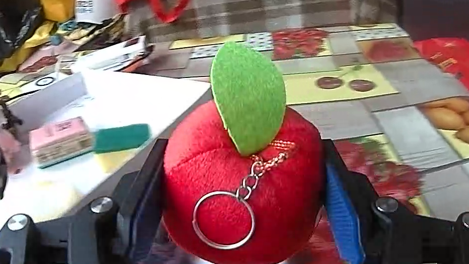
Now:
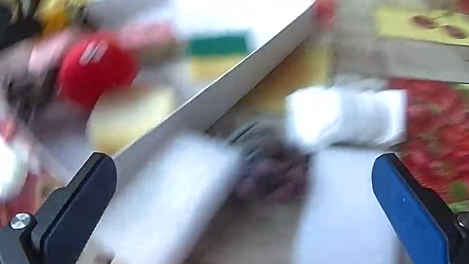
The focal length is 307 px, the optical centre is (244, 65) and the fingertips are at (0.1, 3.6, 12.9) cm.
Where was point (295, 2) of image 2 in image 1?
[191, 88]
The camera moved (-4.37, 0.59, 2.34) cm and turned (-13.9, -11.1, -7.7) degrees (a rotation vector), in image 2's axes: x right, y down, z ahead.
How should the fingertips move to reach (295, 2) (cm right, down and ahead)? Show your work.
Same point in image 1: (191, 88)
Lens distortion: small
Without the rotation = (191, 88) rotated by (13.9, 11.1, 7.7) degrees = (253, 10)
Parallax in x = 253 − 295 = -42 px
Pixels from centre = 253 − 244 = 9 px
Depth = (focal length × move right − pixels from centre × move ahead) / parallax = (307 × (-4.37) − 9 × 2.34) / (-42) = (-1341.59 − 21.06) / (-42) = -1362.65 / (-42) = 32.4 cm
Right of the camera ≈ 5.5 cm
Down from the camera ≈ -6.9 cm
From the fingertips = (right, down, depth) − fingertips = (5.5, -6.9, 32.4) − (0.1, 3.6, 12.9) = (5.4, -10.5, 19.5) cm
Between the fingers? no
